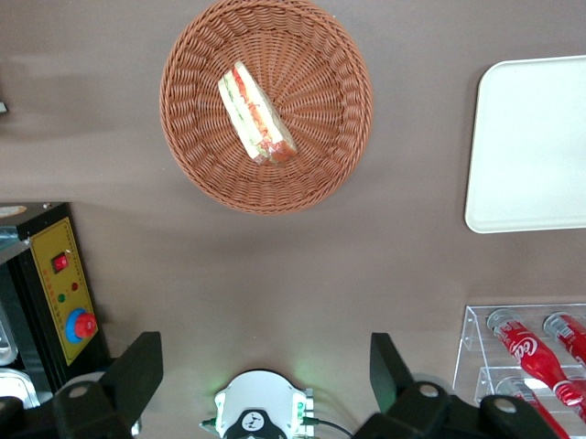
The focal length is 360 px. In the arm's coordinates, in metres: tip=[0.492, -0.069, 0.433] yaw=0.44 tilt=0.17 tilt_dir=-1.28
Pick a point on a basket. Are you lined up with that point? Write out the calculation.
Basket: pixel (320, 136)
Spot straight below the gripper: (292, 171)
Error right in the picture ≈ 0.043 m
Error up in the picture ≈ 0.052 m
Picture right, in the arm's axes = (cos(yaw), sin(yaw)) = (cos(0.44), sin(0.44)) = (0.905, 0.426)
Picture up, in the arm's axes = (-sin(yaw), cos(yaw)) = (-0.426, 0.905)
Move = error right × picture right + error up × picture up = 0.043 × (0.905, 0.426) + 0.052 × (-0.426, 0.905) = (0.017, 0.065) m
Target = tip + move = (0.492, -0.069) + (0.017, 0.065) = (0.509, -0.004) m
Length of the move = √(0.017² + 0.065²) = 0.067 m
Lined up (within 0.02 m)? 0.067 ≥ 0.02, so no
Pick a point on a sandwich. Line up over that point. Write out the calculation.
Sandwich: pixel (257, 114)
Spot straight below the gripper: (292, 171)
Error right in the picture ≈ -0.041 m
Error up in the picture ≈ 0.088 m
Picture right, in the arm's axes = (cos(yaw), sin(yaw)) = (cos(0.44), sin(0.44)) = (0.905, 0.426)
Picture up, in the arm's axes = (-sin(yaw), cos(yaw)) = (-0.426, 0.905)
Move = error right × picture right + error up × picture up = -0.041 × (0.905, 0.426) + 0.088 × (-0.426, 0.905) = (-0.075, 0.062) m
Target = tip + move = (0.492, -0.069) + (-0.075, 0.062) = (0.417, -0.007) m
Length of the move = √((-0.075)² + 0.062²) = 0.097 m
Lined up before moving (within 0.02 m)? 0.097 ≥ 0.02, so no
